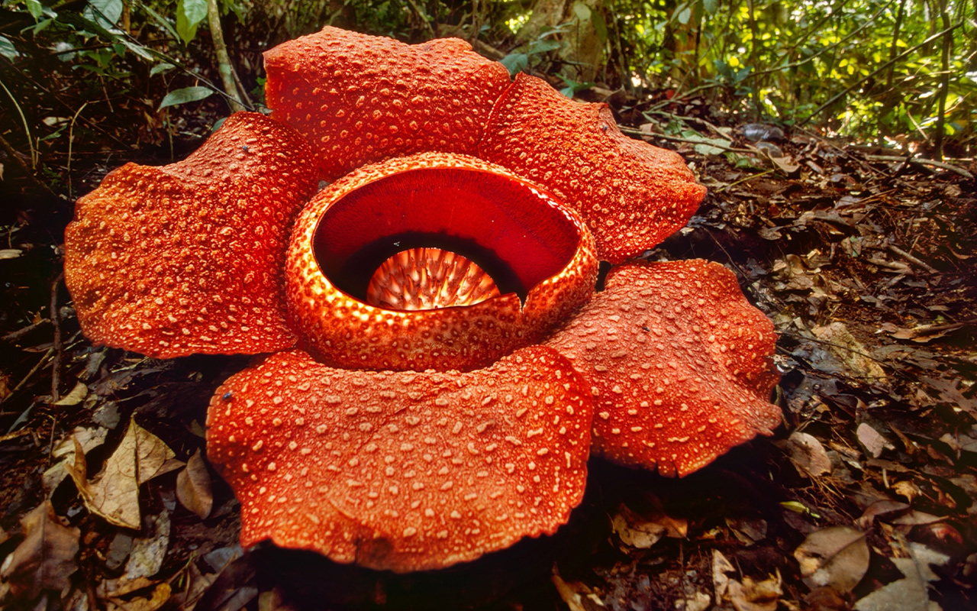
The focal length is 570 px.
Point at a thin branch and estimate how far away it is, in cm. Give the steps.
Pixel: (876, 72)
Edge pixels: (796, 124), (960, 23)
Size in the image = √((960 − 796)² + (124 − 23)²) = 193 px
True size ≈ 45.7 cm
Distance from the camera = focal length × true size / size in the image = 570 × 45.7 / 193 = 135.0 cm
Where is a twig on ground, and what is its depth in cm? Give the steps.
Pixel: (684, 140)
Edge pixels: (617, 126), (758, 153)
Size in the image = √((758 − 617)² + (153 − 126)²) = 144 px
True size ≈ 29.5 cm
Distance from the camera = focal length × true size / size in the image = 570 × 29.5 / 144 = 116.8 cm
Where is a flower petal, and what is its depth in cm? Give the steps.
Pixel: (401, 457)
Edge pixels: (210, 457), (585, 454)
Size in the image = √((585 − 210)² + (457 − 454)²) = 375 px
True size ≈ 32.5 cm
Distance from the camera = focal length × true size / size in the image = 570 × 32.5 / 375 = 49.4 cm
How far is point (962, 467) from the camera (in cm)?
64.0
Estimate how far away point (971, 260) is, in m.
0.93
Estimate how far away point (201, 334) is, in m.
0.55
